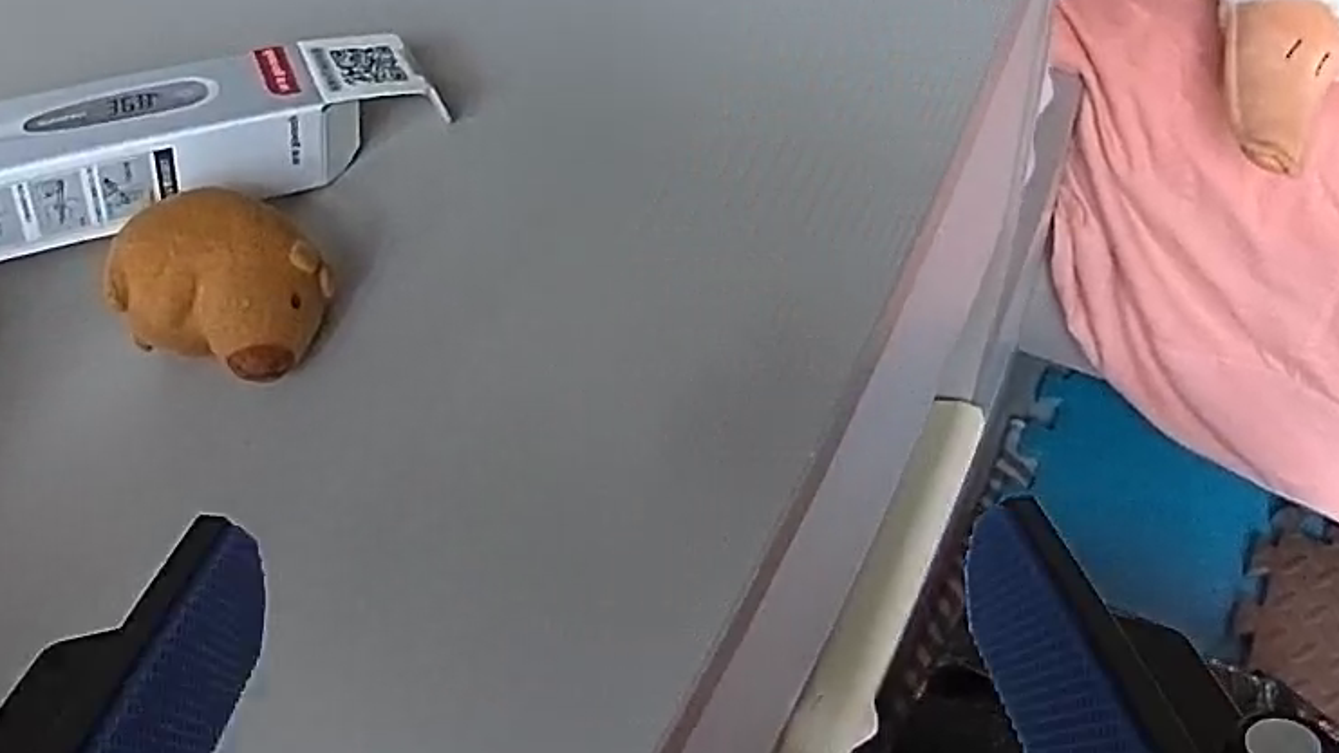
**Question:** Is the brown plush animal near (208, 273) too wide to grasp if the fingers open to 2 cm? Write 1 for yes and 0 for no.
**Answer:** 1

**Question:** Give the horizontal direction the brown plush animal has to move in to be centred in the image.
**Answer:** Right

